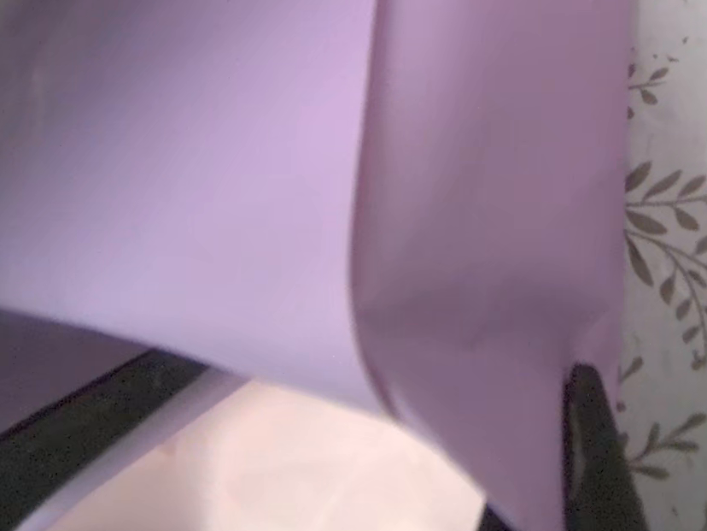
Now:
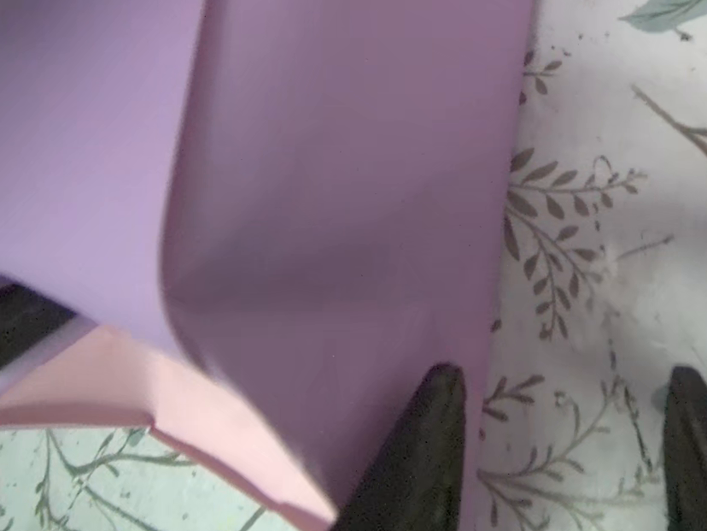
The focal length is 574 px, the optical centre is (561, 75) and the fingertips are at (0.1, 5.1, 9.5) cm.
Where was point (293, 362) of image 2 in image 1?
[481, 391]
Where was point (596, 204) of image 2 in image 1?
out of view
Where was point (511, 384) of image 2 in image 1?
[665, 431]
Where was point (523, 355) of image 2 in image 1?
[676, 393]
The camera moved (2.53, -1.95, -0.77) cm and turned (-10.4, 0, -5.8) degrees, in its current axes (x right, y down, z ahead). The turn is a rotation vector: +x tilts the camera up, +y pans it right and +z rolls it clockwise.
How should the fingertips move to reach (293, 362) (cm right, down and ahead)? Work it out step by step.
Match in image 1: (481, 391)
Lens distortion: small
Corrected for the turn = (481, 391) rotated by (10.4, 0, 5.8) degrees = (463, 258)
Disparity in x = 463 - 293 = 170 px
Pixels from centre = 463 - 561 = -98 px
Depth = (focal length × move right - pixels from centre × move ahead) / disparity = (574 × 2.53 - (-98) × (-0.77)) / 170 = (1452.22 - 75.46) / 170 = 1376.76 / 170 = 8.1 cm
Right of the camera ≈ -3.8 cm
Down from the camera ≈ 3.8 cm
Offset = (right, down, depth) - fingertips = (-3.8, 3.8, 8.1) - (0.1, 5.1, 9.5) = (-3.9, -1.3, -1.4) cm
Between the fingers? maybe
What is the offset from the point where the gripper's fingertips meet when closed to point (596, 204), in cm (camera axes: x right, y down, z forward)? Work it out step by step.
Match in image 1: out of view, so can't triangulate
Depth ≈ 12.4 cm
Right of the camera ≈ 0.7 cm
Down from the camera ≈ 2.6 cm
Offset = (right, down, depth) - fingertips = (0.7, 2.6, 12.4) - (0.1, 5.1, 9.5) = (0.6, -2.5, 2.9) cm
Between the fingers? no
